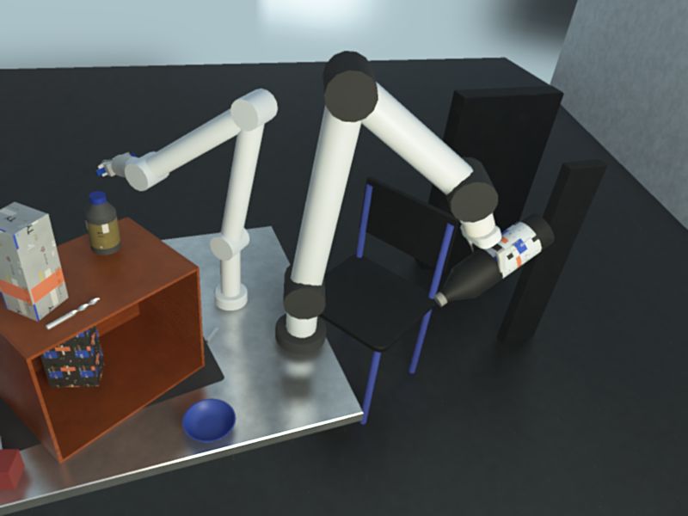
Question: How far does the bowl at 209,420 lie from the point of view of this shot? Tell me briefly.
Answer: It's about 1.2m away.

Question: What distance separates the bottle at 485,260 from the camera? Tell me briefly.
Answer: 1.3m from the camera.

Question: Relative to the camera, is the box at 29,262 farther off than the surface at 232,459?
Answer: no

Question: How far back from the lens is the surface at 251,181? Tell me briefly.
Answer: 1.3m.

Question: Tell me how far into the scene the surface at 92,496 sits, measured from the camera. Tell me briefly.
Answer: 2.0m, roughly.

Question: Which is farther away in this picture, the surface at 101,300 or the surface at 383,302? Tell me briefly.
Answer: The surface at 383,302 is farther.

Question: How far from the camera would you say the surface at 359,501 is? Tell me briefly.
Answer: Roughly 2.1m from the viewpoint.

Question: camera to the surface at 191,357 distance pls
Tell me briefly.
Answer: Somewhere near 1.4m.

